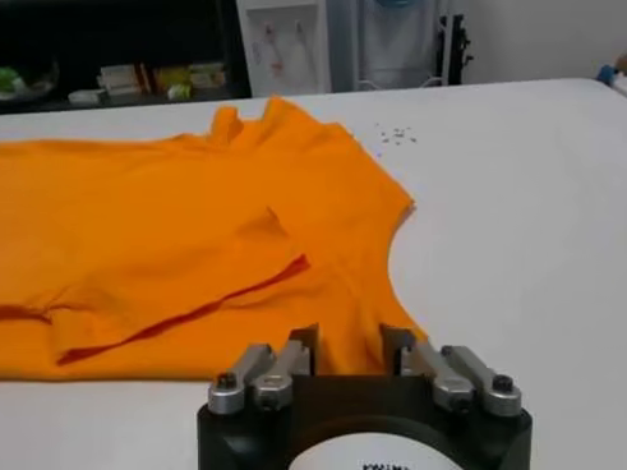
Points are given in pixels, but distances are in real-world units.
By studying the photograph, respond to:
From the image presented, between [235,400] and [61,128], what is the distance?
55.5 centimetres

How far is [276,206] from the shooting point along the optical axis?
13.96 inches

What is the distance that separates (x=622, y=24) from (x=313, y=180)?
6.748ft

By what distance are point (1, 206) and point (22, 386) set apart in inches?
9.35

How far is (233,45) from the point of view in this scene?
1709mm

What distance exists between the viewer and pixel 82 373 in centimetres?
23.4

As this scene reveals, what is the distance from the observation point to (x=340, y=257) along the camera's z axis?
0.956 ft

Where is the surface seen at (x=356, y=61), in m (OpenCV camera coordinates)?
(0.170, -0.673, 1.622)

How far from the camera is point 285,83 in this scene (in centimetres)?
156.8

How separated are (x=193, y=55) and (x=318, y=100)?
148.1 cm

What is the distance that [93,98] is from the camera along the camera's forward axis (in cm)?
174.0

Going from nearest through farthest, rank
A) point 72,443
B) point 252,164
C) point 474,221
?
point 72,443 < point 474,221 < point 252,164

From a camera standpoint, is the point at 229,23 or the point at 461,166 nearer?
the point at 461,166

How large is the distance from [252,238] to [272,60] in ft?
4.473

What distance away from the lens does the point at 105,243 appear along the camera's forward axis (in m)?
0.337

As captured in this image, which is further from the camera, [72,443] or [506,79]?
[506,79]

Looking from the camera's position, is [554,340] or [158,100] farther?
[158,100]

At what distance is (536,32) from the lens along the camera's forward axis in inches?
69.10

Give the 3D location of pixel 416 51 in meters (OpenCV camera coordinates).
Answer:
(0.455, -0.803, 1.813)

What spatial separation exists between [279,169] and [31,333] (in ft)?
0.784

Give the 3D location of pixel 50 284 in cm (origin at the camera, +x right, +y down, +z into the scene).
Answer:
(-18.6, 3.5, 30.1)

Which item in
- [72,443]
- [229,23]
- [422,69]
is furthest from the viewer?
[422,69]

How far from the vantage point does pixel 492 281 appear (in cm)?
26.5
